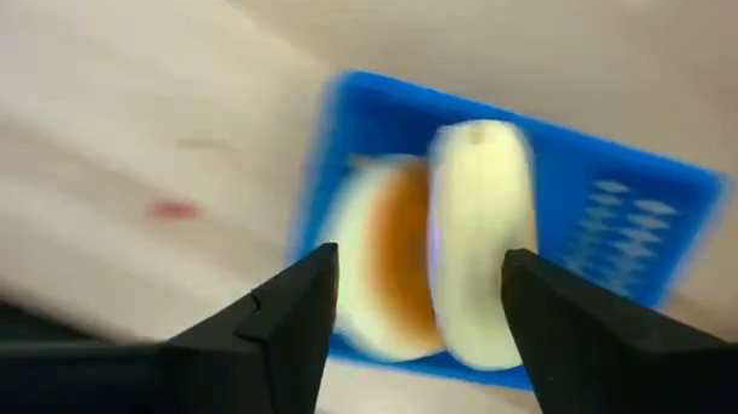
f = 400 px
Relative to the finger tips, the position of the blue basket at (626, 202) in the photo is higher.
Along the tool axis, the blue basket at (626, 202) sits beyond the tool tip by 10 centimeters.
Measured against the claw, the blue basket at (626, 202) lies right.
